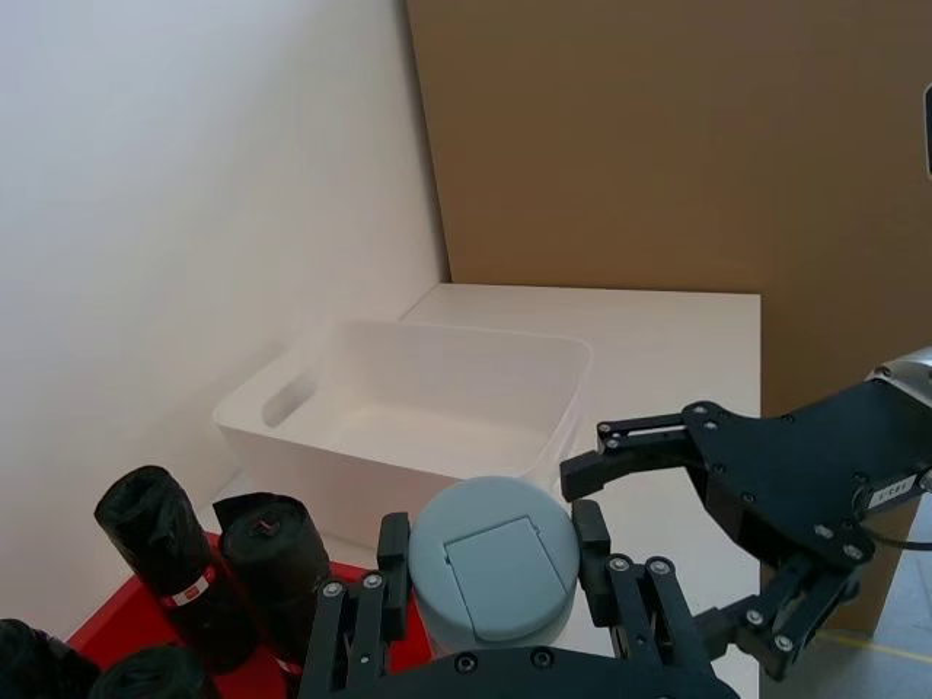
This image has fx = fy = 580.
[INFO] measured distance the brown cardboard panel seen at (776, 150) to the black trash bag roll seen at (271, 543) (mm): 704
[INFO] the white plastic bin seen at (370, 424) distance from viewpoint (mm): 631
